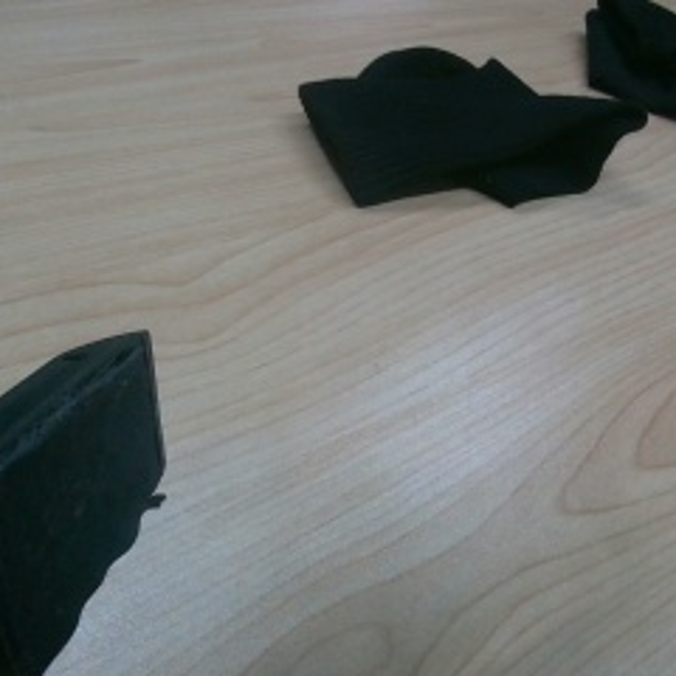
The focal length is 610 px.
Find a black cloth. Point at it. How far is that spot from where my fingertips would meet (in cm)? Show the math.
Where the fingertips would meet: pixel (446, 379), depth ~ 11.4 cm
Black cloth: pixel (432, 125), depth ~ 24.9 cm
Forward = object depth - fingertip depth = 24.9 - 11.4 = 13.5 cm
Right of the fingertips ~ 0.6 cm
Down from the fingertips ~ -9.4 cm
Straight-line distance = sqrt(forward**2 + right**2 + down**2) = sqrt(13.5**2 + 0.6**2 + (-9.4)**2) = 16.5 cm
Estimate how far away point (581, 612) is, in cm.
13.5
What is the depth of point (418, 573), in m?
0.136
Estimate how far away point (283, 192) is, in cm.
23.1
